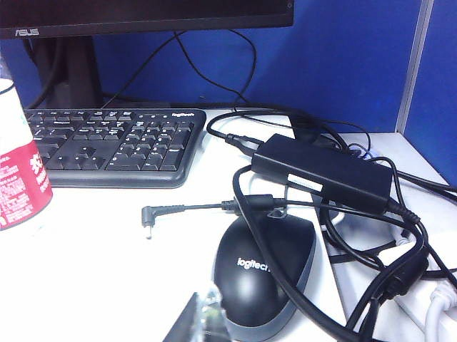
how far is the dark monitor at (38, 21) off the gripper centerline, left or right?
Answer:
left 222 millimeters
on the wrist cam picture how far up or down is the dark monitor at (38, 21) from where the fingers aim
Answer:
up 33 millimeters
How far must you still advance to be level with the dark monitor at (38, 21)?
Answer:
344 millimeters
